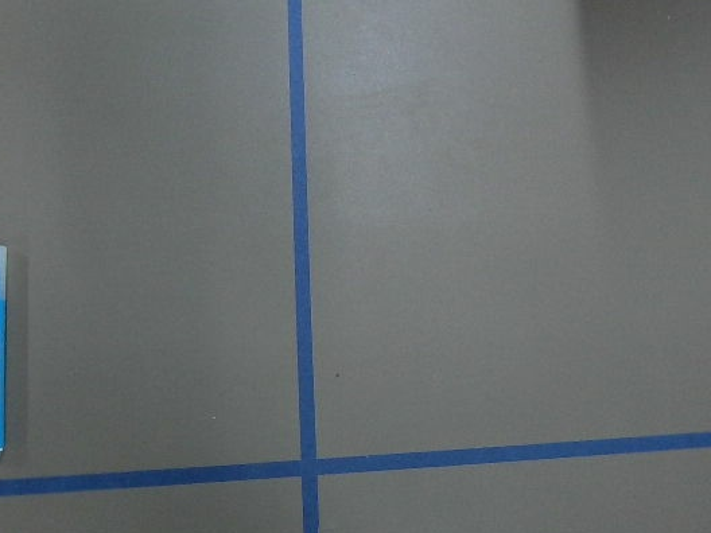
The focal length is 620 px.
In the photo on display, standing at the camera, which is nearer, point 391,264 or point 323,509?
point 323,509

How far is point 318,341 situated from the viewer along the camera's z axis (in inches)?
16.11

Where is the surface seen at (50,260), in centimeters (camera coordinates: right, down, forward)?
(-20.0, -0.4, 40.5)

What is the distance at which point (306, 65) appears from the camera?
0.443m

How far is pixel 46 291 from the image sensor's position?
0.401 m

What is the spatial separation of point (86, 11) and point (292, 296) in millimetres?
252

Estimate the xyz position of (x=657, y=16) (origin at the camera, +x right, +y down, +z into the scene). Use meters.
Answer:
(0.228, -0.188, 0.471)

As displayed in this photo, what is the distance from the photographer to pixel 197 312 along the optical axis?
1.333 feet

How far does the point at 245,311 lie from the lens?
409 millimetres

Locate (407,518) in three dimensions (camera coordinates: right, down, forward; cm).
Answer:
(3.3, 16.0, 39.4)

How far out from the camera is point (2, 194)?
0.410m

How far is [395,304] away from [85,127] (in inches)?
9.59

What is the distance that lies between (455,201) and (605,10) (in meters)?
0.191

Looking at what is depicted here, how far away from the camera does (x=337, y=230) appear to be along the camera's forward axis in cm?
42.3

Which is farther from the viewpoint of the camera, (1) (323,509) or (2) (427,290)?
(2) (427,290)

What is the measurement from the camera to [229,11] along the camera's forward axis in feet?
1.461

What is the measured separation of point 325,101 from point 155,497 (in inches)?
11.23

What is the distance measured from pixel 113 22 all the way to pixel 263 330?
244 millimetres

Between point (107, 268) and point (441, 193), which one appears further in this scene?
point (441, 193)

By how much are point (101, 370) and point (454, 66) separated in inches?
12.62

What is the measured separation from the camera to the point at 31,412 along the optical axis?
1.270 feet
